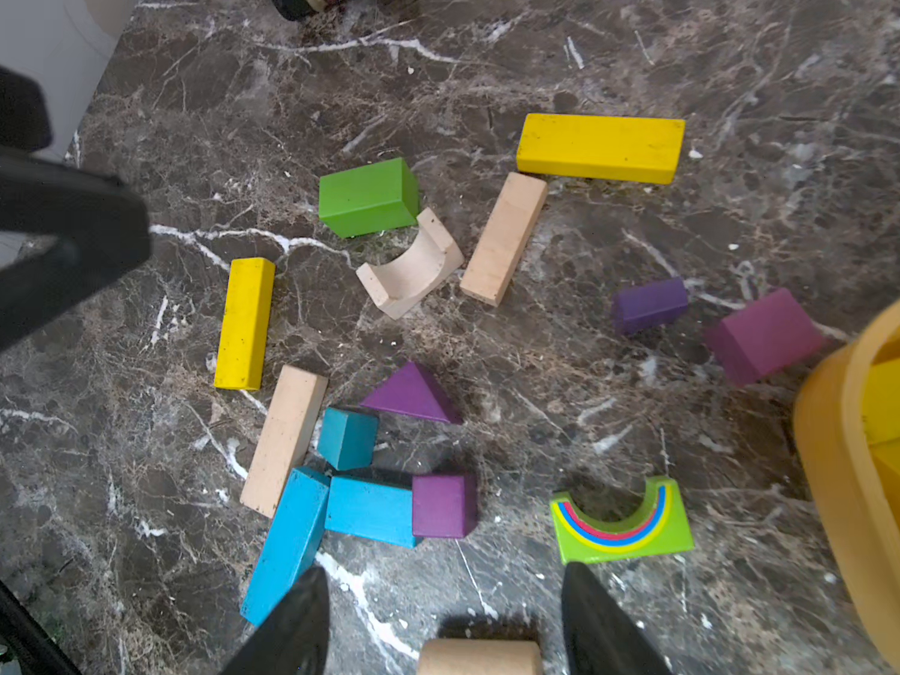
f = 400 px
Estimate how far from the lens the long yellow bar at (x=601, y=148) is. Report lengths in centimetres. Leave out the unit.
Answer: 23.5
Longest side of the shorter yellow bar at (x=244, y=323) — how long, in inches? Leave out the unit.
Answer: 3.6
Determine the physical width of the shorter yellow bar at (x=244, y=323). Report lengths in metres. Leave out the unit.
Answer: 0.033
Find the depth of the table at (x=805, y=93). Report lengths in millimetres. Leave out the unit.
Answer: 223
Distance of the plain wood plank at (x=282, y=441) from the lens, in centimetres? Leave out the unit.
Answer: 26.3
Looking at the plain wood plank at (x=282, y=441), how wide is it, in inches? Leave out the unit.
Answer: 1.3
